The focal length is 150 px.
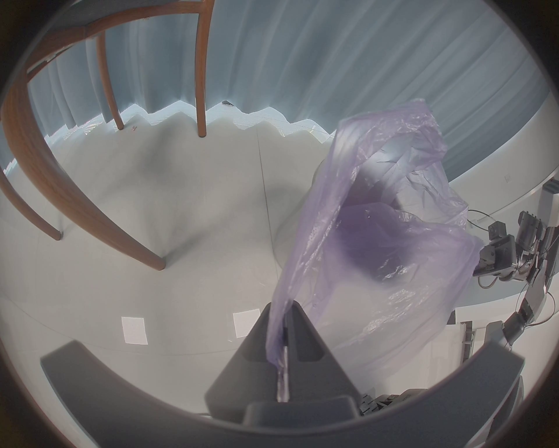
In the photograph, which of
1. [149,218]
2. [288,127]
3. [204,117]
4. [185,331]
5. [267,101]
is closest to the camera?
[185,331]

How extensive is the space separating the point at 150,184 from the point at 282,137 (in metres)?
0.507

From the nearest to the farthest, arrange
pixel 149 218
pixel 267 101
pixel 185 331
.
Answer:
1. pixel 185 331
2. pixel 149 218
3. pixel 267 101

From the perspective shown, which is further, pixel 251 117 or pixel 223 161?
pixel 251 117

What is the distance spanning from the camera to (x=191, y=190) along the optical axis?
1.203 feet

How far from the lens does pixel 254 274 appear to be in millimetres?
349

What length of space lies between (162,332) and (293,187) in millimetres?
529

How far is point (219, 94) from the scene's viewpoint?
0.446 metres

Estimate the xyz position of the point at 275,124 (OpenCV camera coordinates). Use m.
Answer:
(-0.016, -0.446, 0.595)

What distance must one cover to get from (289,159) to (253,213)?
0.269 metres

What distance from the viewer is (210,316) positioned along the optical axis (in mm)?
282

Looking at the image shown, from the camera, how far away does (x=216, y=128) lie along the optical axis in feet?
1.562

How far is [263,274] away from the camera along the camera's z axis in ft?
1.173

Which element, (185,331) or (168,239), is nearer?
(185,331)

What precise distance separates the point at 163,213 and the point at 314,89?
0.645m

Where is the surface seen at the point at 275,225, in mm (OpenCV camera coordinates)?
(-11, 2, 416)

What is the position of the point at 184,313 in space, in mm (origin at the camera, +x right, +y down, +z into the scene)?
(-205, 191, 264)

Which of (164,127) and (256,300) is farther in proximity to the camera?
(164,127)

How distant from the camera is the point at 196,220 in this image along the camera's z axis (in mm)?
345

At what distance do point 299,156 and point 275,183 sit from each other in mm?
186

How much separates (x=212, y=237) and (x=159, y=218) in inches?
5.80

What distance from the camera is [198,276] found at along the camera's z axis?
11.96 inches

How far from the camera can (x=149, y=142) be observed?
36.5cm
